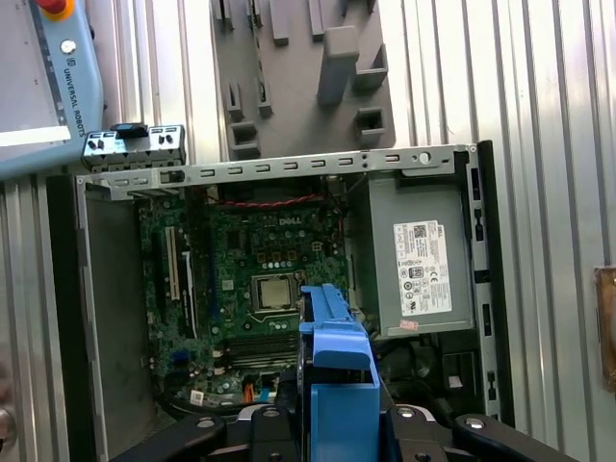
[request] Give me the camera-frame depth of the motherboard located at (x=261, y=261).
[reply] around 17.7 in
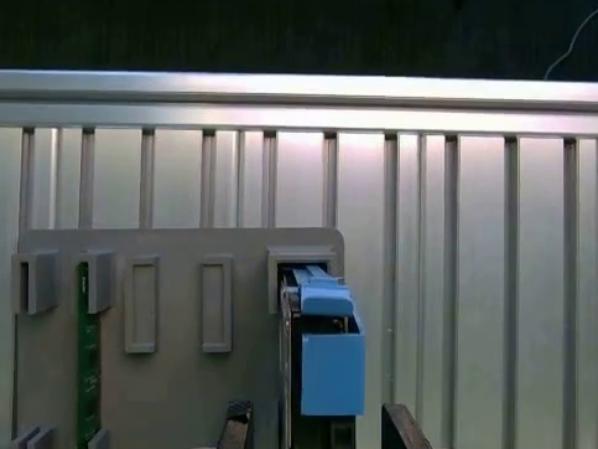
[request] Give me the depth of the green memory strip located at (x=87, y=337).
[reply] around 11.4 in
